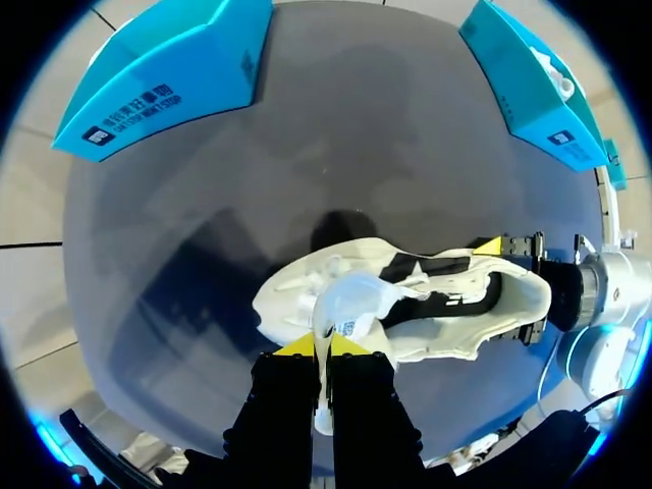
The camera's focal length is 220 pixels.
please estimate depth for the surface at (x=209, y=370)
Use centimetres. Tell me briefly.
Approximately 23.4 centimeters.
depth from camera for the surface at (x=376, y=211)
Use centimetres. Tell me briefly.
22.7 centimeters or so.
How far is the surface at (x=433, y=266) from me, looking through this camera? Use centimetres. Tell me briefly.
Depth: 16.7 centimeters.
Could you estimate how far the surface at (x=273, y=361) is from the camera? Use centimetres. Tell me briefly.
The depth is 8.0 centimeters.
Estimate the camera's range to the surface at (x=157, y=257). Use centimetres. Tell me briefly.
Looks like 22.7 centimeters.
